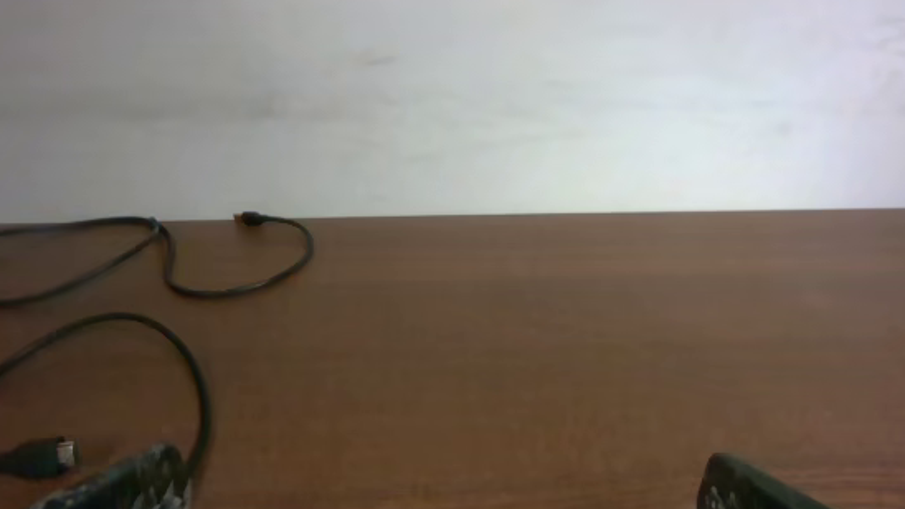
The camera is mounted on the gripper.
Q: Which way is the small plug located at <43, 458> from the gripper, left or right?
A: left
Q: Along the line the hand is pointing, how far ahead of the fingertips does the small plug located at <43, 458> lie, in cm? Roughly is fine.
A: 15
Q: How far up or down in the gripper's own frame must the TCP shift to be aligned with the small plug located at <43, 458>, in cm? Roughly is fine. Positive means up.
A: -14
